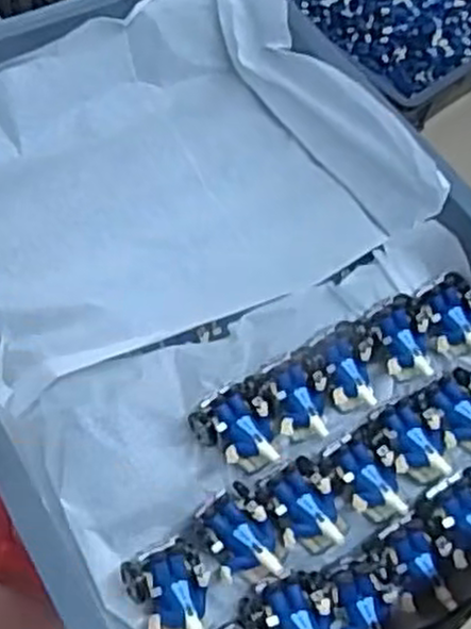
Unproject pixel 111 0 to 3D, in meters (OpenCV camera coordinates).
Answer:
(-0.114, -0.279, 0.705)

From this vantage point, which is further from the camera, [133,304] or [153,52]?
[153,52]

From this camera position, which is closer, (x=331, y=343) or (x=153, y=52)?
(x=331, y=343)

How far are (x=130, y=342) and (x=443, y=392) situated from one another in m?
0.237

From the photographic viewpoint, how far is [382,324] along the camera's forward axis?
1.984ft

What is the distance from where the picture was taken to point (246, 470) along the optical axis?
1.806ft

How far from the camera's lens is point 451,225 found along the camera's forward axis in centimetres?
63.1

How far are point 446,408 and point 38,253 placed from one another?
342mm

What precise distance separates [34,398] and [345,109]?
35.9 cm

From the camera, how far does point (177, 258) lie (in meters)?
0.636

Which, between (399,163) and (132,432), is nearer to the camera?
(132,432)

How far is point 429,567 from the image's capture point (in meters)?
0.528

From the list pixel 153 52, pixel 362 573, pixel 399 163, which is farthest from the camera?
pixel 153 52

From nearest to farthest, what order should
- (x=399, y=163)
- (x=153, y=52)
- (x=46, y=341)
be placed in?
(x=46, y=341) → (x=399, y=163) → (x=153, y=52)

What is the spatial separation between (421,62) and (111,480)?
134.7cm

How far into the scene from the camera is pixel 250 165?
0.725m

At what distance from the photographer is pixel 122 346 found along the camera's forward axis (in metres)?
0.568

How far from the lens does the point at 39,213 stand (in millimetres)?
655

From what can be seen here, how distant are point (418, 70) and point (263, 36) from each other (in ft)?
3.210

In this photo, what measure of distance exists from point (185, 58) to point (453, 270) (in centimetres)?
32.7

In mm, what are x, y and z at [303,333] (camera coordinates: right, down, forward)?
(50, 16, 603)

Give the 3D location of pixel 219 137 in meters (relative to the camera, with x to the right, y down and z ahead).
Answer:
(-0.018, -0.163, 0.737)

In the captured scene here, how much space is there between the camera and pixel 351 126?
687mm
